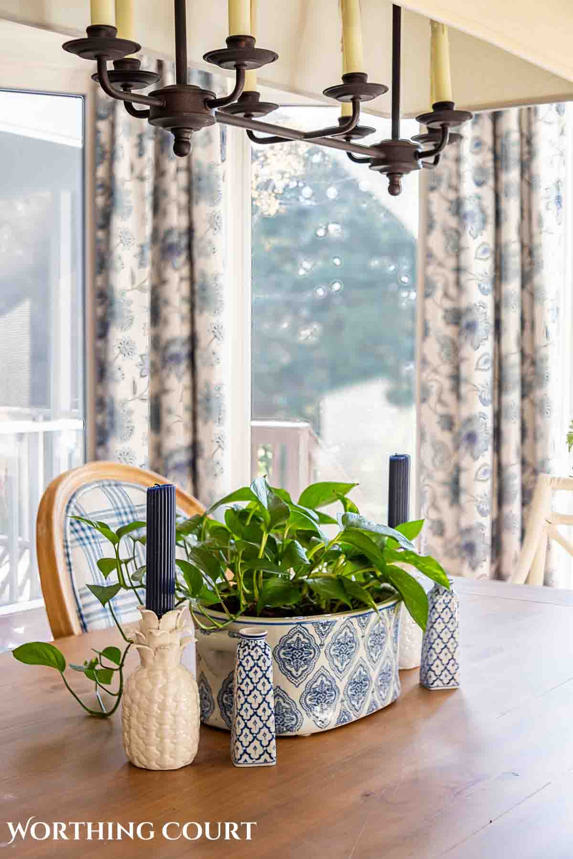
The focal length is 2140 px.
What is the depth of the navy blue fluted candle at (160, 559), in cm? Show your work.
Edges: (161, 484), (160, 618)
Physical size: about 15.5 cm
Size in pixels = sqrt((161 - 160)^2 + (618 - 484)^2) = 134 px
Distance from the camera = focal length * physical size / size in pixels = 2140 * 15.5 / 134 = 247.5 cm
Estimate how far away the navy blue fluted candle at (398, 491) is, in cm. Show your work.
Edges: (397, 453), (395, 528)
Physical size: about 10.0 cm
Size in pixels = sqrt((397 - 395)^2 + (528 - 453)^2) = 75 px
Distance from the camera = focal length * physical size / size in pixels = 2140 * 10.0 / 75 = 285.3 cm
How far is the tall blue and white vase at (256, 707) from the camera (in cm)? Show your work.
Edges: (254, 628), (253, 767)
Physical size: about 15.9 cm
Size in pixels = sqrt((254 - 253)^2 + (767 - 628)^2) = 139 px
Distance from the camera = focal length * physical size / size in pixels = 2140 * 15.9 / 139 = 244.8 cm
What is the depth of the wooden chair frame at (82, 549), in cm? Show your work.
Edges: (106, 461), (106, 628)
Physical size: about 24.5 cm
Size in pixels = 628 - 461 = 167 px
Distance from the camera = focal length * physical size / size in pixels = 2140 * 24.5 / 167 = 314.0 cm
